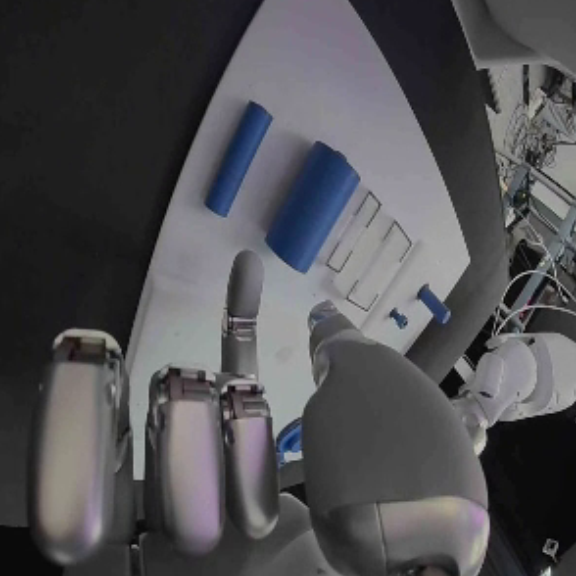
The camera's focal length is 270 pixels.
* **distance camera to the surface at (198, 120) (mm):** 124
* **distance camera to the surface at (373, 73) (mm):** 153
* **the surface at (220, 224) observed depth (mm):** 156
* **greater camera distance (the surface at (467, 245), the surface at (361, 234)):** surface at (467, 245)
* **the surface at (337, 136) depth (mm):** 164
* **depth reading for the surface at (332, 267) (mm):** 202
